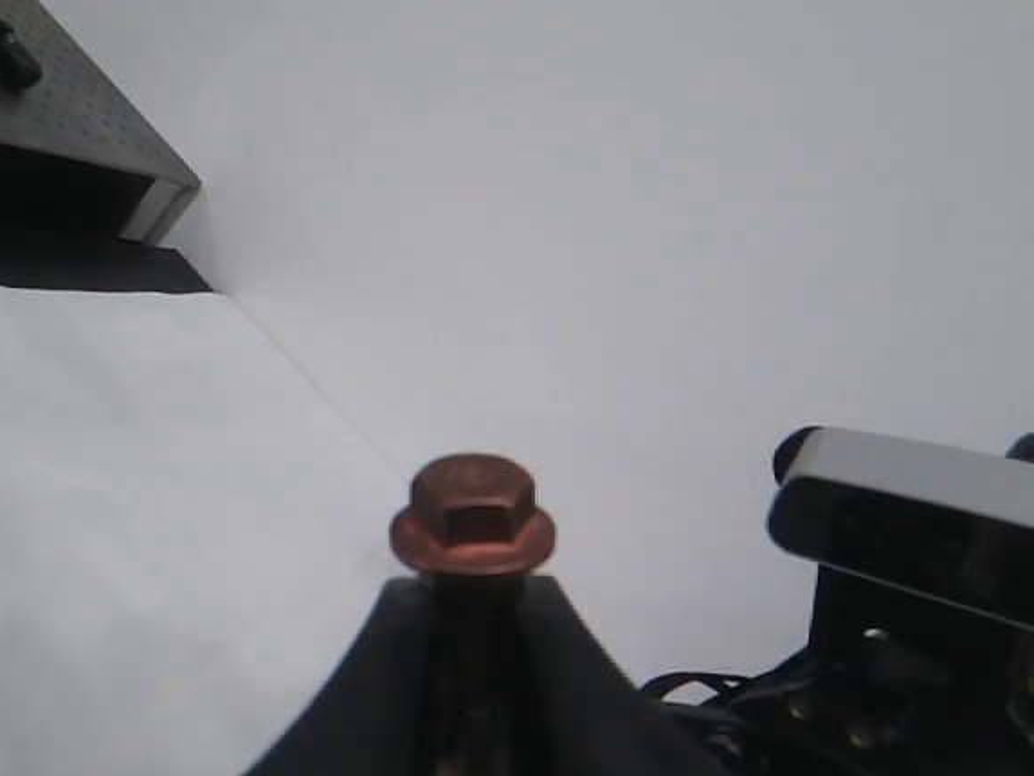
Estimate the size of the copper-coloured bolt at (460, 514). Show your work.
Physical size: about 1.8 cm
Endpoints: (399, 514), (548, 514)
Size in the image = 548 - 399 = 149 px
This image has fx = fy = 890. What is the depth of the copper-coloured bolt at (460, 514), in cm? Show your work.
Depth = focal length * physical size / size in the image = 890 * 1.8 / 149 = 10.8 cm
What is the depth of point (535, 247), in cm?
70.5
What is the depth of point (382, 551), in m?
0.686
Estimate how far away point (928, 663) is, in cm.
19.6
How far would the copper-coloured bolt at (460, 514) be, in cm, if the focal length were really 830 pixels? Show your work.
Depth = focal length * physical size / size in the image = 830 * 1.8 / 149 = 10.0 cm
